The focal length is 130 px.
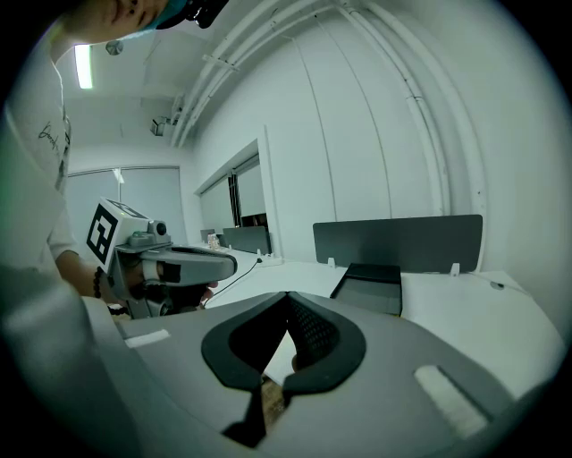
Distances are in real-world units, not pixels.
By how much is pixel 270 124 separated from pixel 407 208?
3.705 feet

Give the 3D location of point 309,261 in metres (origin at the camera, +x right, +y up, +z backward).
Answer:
(0.159, -0.249, -0.938)

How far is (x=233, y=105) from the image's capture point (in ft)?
4.102

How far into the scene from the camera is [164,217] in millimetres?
2039

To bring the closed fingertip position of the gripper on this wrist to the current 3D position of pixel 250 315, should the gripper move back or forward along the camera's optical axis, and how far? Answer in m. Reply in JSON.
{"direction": "back", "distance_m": 0.038}

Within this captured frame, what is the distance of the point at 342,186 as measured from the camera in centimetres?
71.8

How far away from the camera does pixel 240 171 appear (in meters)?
1.572

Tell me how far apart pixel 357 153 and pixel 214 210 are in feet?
7.328

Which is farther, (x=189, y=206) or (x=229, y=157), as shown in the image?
(x=189, y=206)

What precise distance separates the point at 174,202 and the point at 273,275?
2682mm

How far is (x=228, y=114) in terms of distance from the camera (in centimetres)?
133.7

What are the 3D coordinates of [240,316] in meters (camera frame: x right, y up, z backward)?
(-0.026, -0.049, -0.064)

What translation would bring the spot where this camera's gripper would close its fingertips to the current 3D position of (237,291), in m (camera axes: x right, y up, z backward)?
(-0.234, -0.257, -0.486)

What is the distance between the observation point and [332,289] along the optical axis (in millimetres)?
513

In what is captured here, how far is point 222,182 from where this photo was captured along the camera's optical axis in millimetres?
1830

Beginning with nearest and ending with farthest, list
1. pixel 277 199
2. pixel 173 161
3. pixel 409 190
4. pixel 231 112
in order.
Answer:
pixel 409 190
pixel 277 199
pixel 231 112
pixel 173 161

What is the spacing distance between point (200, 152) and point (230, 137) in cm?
118.1

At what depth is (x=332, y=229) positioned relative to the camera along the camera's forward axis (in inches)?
26.25

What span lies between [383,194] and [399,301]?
0.510 m

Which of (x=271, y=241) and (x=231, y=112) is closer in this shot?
(x=271, y=241)

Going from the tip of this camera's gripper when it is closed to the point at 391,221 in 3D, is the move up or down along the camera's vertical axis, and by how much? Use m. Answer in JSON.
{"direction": "up", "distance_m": 0.075}

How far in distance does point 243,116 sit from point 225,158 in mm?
527

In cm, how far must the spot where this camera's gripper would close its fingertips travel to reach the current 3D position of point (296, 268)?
69.5

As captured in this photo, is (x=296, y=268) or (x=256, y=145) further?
(x=256, y=145)

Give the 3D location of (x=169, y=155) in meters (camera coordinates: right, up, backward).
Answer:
(-2.387, 1.447, -2.018)

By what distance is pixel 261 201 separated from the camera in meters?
1.419

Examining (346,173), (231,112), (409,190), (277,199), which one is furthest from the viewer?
(231,112)
